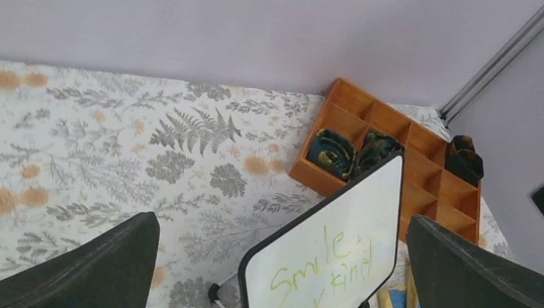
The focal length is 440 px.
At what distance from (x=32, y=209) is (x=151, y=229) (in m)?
0.48

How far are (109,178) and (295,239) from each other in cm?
30.4

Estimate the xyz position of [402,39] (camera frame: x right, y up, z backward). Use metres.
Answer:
(0.251, 0.218, -0.827)

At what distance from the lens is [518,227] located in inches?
34.84

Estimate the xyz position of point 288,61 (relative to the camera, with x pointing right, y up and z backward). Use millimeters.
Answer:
(31, 169, -799)

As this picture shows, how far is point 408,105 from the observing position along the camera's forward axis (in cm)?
99.8

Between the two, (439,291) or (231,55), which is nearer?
(439,291)

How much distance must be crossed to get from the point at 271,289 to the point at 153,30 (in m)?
0.45

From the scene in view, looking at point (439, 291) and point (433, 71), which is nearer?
point (439, 291)

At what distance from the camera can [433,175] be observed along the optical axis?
2.693 ft

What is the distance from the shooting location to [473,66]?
0.94m

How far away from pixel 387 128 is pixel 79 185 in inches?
22.95

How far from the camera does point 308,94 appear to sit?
0.88m

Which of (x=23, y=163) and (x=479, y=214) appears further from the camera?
(x=479, y=214)

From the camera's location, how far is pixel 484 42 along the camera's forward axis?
2.909ft

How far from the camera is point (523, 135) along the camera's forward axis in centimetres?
88.2

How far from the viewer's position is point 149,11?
0.65 m

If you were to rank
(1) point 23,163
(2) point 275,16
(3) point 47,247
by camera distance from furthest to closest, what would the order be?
(2) point 275,16 → (1) point 23,163 → (3) point 47,247

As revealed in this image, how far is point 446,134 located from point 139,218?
0.98 meters

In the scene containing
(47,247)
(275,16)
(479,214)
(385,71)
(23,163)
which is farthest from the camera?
(385,71)

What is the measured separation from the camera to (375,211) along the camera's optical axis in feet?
1.82

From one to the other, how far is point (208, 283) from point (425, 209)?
418 mm

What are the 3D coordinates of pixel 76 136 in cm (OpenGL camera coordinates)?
(-27.6, 2.4, -62.6)
